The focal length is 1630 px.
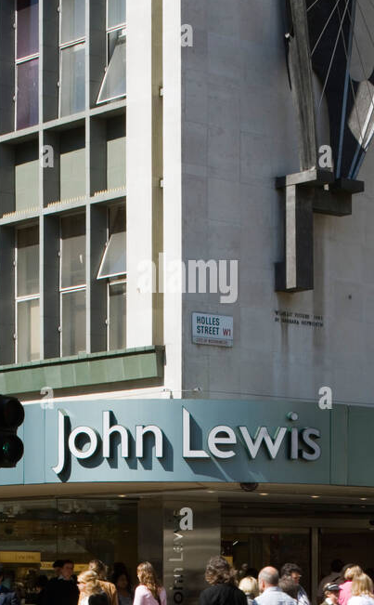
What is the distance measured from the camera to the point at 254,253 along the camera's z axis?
25.1m

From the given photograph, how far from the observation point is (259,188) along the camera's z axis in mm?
25366

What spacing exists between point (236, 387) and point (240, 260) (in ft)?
6.41

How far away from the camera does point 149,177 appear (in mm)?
24915

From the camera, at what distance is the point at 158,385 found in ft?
79.9

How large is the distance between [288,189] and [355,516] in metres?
6.73

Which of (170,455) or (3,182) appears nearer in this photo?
(170,455)

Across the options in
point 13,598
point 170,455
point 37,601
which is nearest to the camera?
point 13,598

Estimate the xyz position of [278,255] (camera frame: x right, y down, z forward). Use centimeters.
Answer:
(143, -74, 2543)

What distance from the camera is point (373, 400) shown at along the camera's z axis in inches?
1050

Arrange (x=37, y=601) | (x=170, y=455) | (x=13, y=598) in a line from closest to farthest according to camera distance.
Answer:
(x=13, y=598) → (x=170, y=455) → (x=37, y=601)

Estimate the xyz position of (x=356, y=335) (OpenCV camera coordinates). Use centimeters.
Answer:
(277, 55, 2657)

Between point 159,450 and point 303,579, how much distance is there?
558 cm

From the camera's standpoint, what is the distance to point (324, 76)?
2565 cm

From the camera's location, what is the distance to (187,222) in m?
24.4

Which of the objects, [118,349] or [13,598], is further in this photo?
[118,349]

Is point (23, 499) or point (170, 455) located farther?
point (23, 499)

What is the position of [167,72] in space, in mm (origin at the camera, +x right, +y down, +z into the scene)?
(-297, -3488, 24839)

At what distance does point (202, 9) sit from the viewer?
2498cm

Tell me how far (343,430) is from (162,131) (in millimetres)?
5347

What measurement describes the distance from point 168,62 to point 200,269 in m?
3.19

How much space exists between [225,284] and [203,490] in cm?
326

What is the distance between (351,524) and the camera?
94.7 ft
